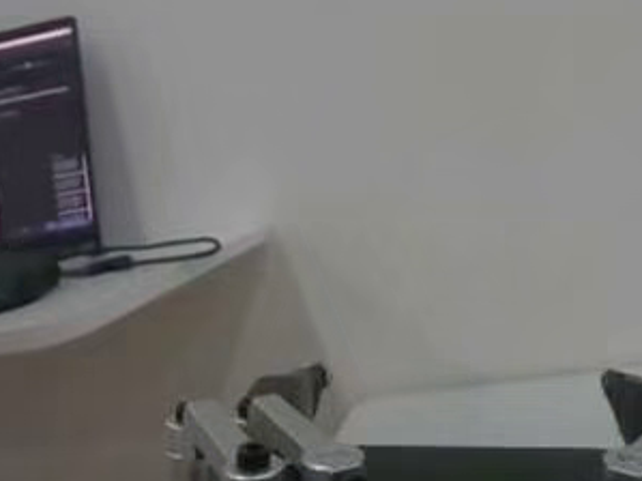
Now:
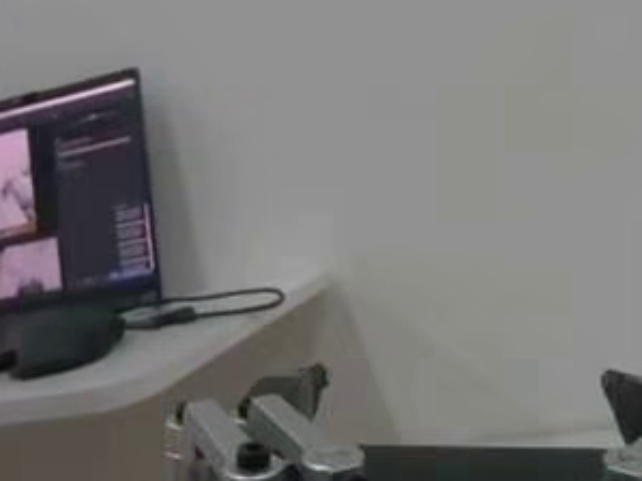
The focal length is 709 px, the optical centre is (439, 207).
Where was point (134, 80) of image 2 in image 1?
[71, 29]
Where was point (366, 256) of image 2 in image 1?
[305, 210]
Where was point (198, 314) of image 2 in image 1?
[134, 262]
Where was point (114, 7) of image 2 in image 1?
out of view
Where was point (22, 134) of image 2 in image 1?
out of view
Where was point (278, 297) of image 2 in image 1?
[214, 246]
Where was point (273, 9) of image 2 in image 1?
out of view
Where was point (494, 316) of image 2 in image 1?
[430, 269]
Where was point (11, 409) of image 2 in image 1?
out of view
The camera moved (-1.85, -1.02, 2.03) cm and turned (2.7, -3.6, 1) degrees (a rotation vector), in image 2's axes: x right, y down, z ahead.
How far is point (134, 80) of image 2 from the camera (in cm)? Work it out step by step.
In image 1: (71, 29)
Lens distortion: small
Corrected for the turn = (71, 29) rotated by (-2.7, 3.6, -1) degrees = (127, 75)
Disparity in x = 127 - 134 = -7 px, too small to triangulate
Estimated depth ≈ 76.2 cm
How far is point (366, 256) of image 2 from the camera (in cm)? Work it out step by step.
In image 1: (305, 210)
Lens distortion: small
Corrected for the turn = (305, 210) rotated by (-2.7, 3.6, -1) degrees = (351, 245)
Disparity in x = 351 - 366 = -15 px
Pixels from centre = 351 - 439 = -88 px
Depth = (focal length × move right - pixels from centre × move ahead) / disparity = (709 × (-1.85) - (-88) × 2.03) / (-15) = (-1311.65 - (-178.64)) / (-15) = -1133.01 / (-15) = 75.5 cm
